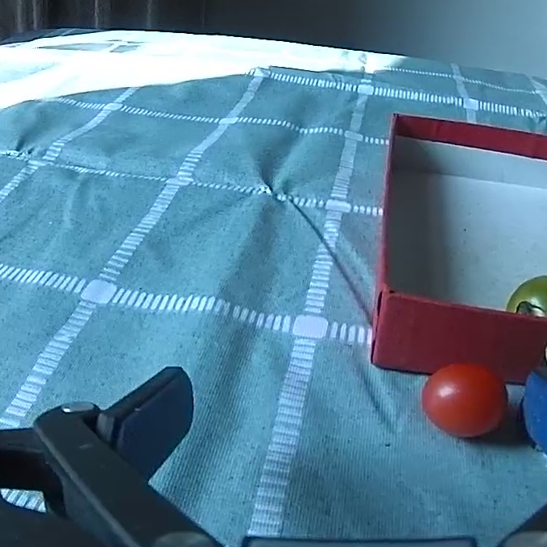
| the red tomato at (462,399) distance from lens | 17.7 centimeters. |
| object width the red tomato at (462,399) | 2.7 centimeters. |
